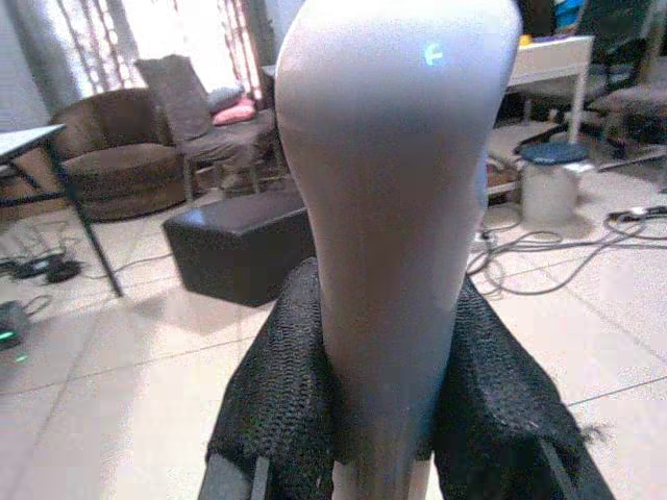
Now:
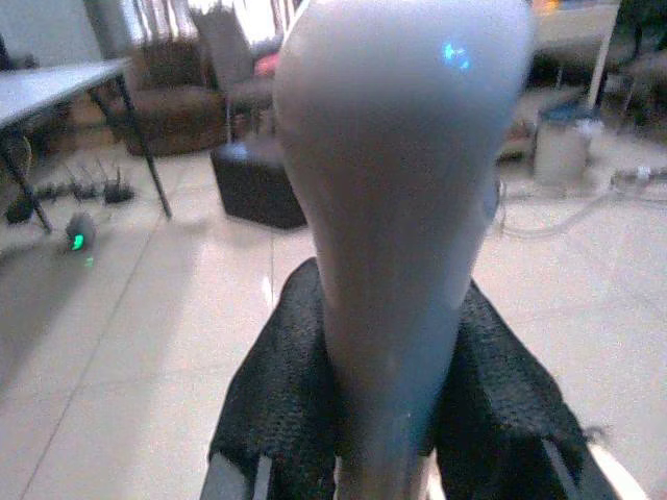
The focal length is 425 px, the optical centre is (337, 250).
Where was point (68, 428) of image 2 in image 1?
out of view
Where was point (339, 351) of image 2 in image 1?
on the gripper
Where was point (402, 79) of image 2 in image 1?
moved
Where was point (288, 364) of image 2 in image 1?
on the gripper
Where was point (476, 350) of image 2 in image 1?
on the gripper
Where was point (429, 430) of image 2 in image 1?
on the gripper
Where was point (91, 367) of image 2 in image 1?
out of view
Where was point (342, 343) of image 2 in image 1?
on the gripper
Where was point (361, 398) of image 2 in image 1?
on the gripper
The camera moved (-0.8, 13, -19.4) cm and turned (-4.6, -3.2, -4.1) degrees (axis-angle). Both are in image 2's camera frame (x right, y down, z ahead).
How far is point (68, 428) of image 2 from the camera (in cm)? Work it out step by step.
In image 1: out of view, so can't triangulate
Depth ≈ 96.5 cm
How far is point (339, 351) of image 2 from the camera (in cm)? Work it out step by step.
In image 1: it moves with the camera, so can't triangulate
Depth ≈ 6.0 cm
